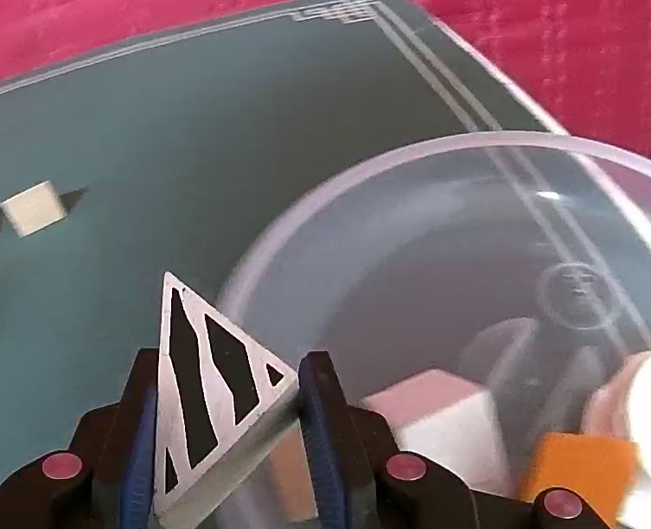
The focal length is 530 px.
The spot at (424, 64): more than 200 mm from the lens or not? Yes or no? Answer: Yes.
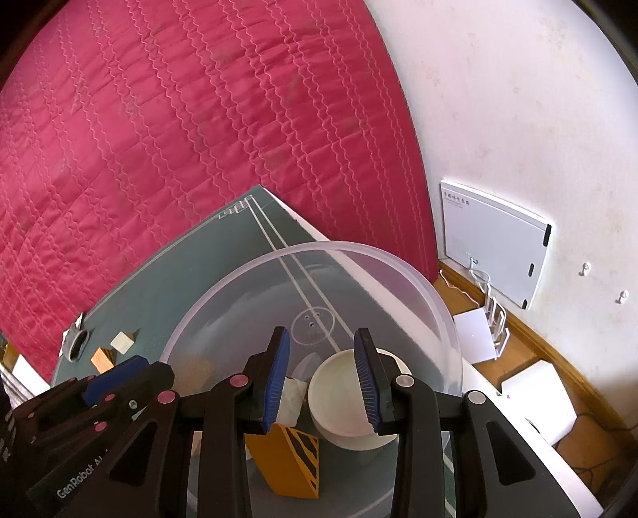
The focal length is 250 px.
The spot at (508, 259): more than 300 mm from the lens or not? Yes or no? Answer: Yes.
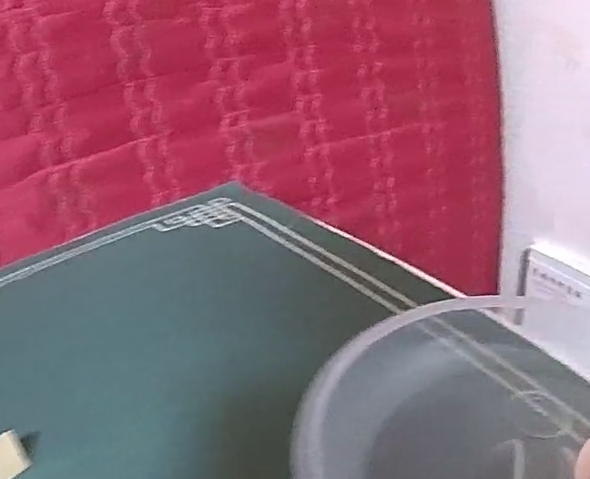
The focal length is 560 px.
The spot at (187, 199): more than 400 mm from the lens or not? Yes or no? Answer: Yes.
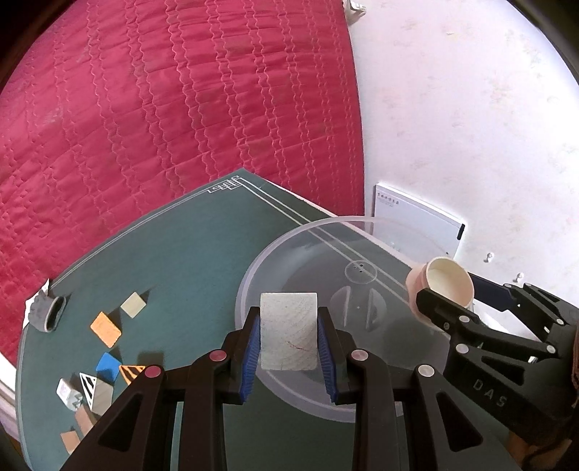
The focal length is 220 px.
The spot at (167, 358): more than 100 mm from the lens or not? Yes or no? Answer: Yes.
